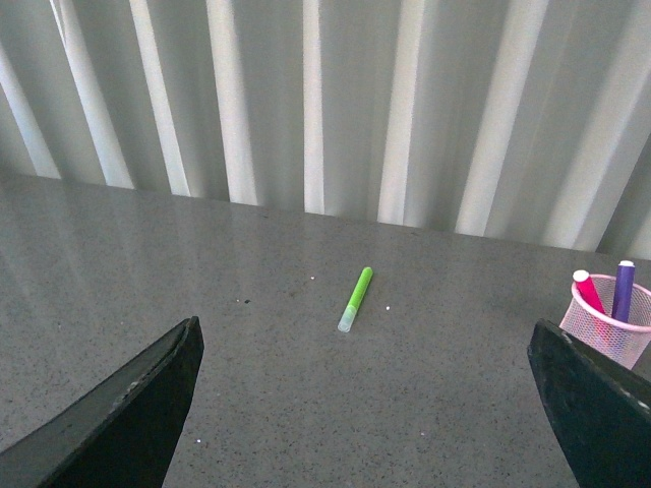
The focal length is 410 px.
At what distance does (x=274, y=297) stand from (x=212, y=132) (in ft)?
1.280

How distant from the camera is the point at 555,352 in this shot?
9.0 cm

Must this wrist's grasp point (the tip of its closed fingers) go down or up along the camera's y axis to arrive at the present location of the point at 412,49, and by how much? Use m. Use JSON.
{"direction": "up", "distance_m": 0.308}

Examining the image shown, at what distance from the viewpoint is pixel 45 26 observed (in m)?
0.716

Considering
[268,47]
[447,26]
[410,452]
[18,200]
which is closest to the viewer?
[410,452]

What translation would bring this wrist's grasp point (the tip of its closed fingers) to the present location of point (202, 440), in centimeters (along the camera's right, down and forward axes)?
(-12.3, 15.6, 27.3)

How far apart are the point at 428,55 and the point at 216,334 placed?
0.482m

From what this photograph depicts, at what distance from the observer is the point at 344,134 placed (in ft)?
2.265

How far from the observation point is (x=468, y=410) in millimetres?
413

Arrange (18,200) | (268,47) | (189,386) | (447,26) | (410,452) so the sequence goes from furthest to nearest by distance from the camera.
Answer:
(18,200) → (268,47) → (447,26) → (410,452) → (189,386)

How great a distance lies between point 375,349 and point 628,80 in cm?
49.7

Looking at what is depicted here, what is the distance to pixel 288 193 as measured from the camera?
800mm

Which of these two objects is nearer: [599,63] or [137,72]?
[599,63]

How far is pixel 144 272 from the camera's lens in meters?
0.599

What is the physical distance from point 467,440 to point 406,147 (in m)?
0.440

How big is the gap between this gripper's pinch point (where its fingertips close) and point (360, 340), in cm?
40.4

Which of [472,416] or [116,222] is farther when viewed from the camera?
[116,222]

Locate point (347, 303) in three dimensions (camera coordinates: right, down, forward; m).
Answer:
(0.030, 0.073, 0.553)

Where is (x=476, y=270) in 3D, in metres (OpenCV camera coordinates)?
(0.236, 0.033, 0.633)

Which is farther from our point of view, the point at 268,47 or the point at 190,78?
the point at 190,78

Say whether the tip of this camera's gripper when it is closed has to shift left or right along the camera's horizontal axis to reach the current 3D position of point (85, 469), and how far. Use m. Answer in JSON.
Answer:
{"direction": "left", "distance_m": 0.044}

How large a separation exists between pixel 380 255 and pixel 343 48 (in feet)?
1.067

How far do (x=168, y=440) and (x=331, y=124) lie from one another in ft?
2.095

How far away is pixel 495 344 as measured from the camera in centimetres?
49.7

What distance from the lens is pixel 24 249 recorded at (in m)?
0.642

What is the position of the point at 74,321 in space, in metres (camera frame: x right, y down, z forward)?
(-0.315, 0.090, 0.506)

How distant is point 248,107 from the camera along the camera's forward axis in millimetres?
697
